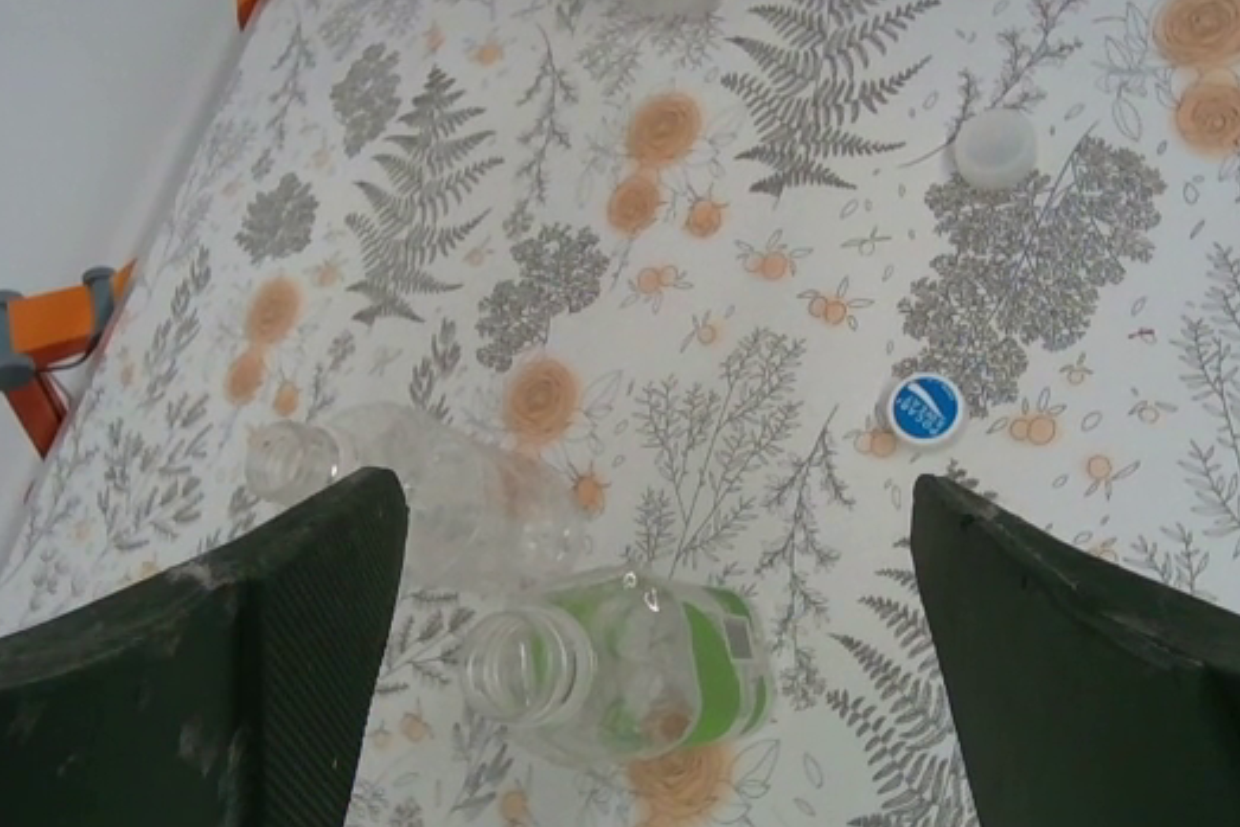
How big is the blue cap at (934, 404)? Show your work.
Actual size ≈ 2.8 cm
Edges: (892, 426), (958, 393)
Size in pixels = √((958 - 892)² + (426 - 393)²) = 74 px
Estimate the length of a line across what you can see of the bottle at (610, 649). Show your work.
Actual size ≈ 5.5 cm
Edges: (598, 572), (629, 759)
Size in pixels = √((629 - 598)² + (759 - 572)²) = 190 px
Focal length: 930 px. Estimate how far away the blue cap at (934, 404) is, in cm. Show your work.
Distance = focal length · actual size / size in pixels = 930 · 2.8 / 74 = 35.2 cm
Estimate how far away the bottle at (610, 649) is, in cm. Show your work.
Distance = focal length · actual size / size in pixels = 930 · 5.5 / 190 = 26.9 cm
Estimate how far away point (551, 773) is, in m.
0.40
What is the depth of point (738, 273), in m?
0.42
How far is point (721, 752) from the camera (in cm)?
36.9
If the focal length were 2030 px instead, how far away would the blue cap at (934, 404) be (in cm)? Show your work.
Distance = focal length · actual size / size in pixels = 2030 · 2.8 / 74 = 76.8 cm
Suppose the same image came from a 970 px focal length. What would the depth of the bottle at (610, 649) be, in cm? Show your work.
Distance = focal length · actual size / size in pixels = 970 · 5.5 / 190 = 28.1 cm
